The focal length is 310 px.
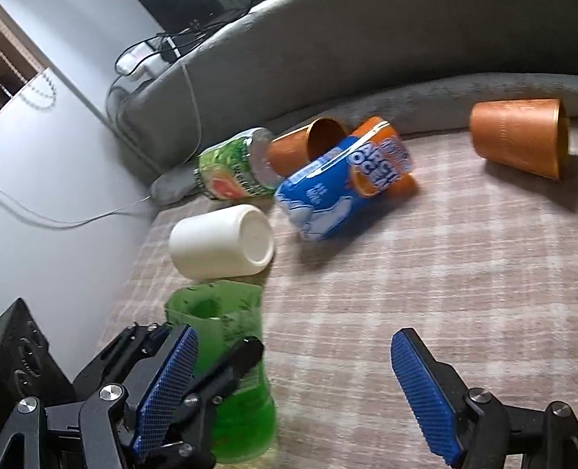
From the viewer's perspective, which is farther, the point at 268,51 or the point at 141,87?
the point at 141,87

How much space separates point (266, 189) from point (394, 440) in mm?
288

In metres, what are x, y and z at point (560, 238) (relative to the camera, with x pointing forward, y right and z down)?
(0.164, 0.197, 0.000)

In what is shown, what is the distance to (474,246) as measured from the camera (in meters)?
0.20

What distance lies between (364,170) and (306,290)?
0.374 ft

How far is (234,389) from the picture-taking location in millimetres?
141

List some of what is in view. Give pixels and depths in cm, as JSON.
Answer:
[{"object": "checked cloth", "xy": [468, 283], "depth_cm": 19.2}]

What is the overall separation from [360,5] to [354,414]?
356mm

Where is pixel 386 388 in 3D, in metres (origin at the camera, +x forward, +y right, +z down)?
(0.180, 0.063, 0.099)

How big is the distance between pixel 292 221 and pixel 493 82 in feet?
0.78

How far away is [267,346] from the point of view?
25.3 centimetres

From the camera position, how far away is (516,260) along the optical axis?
0.18 meters

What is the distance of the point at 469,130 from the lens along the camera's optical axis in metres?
0.27

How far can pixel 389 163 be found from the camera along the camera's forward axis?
252 mm

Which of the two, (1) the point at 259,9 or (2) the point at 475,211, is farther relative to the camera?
(1) the point at 259,9

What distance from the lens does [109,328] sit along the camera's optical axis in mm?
423

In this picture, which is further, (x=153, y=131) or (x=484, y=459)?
(x=153, y=131)

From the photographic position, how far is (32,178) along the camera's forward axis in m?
0.40
